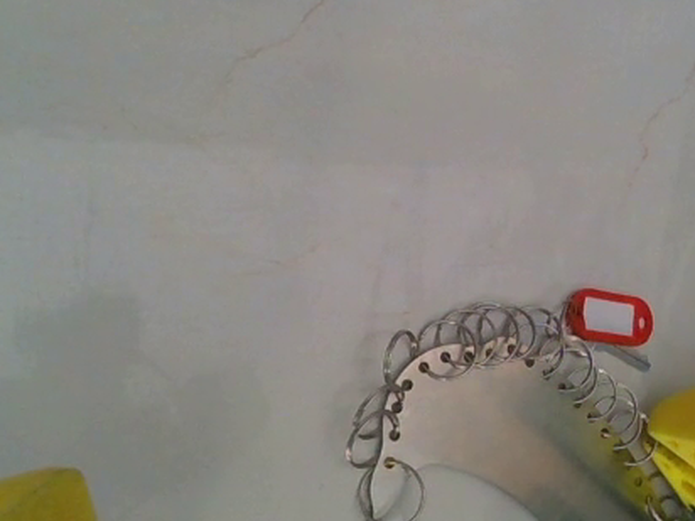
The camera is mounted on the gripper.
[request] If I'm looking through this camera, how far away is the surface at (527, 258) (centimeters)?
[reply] 26.8 centimeters
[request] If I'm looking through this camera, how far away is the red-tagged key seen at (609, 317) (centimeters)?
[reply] 27.7 centimeters
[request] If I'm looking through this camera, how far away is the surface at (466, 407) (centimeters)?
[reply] 25.3 centimeters
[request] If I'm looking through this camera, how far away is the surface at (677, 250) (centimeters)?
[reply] 29.8 centimeters
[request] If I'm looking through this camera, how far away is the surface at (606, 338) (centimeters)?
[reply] 27.6 centimeters
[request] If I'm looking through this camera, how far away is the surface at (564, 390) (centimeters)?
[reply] 26.9 centimeters
